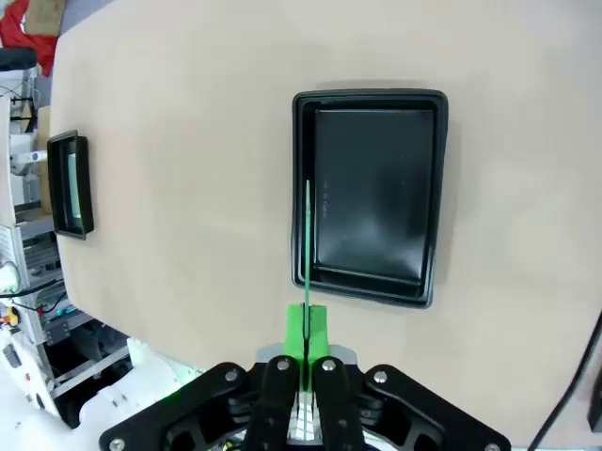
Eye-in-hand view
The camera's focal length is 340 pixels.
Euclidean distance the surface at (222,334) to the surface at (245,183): 8 inches
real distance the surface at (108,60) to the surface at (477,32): 21 inches
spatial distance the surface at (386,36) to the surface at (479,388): 15 inches
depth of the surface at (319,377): 4 inches
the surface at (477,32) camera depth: 10 inches
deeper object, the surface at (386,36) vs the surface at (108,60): the surface at (108,60)
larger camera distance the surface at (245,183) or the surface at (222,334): the surface at (222,334)
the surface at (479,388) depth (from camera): 12 inches
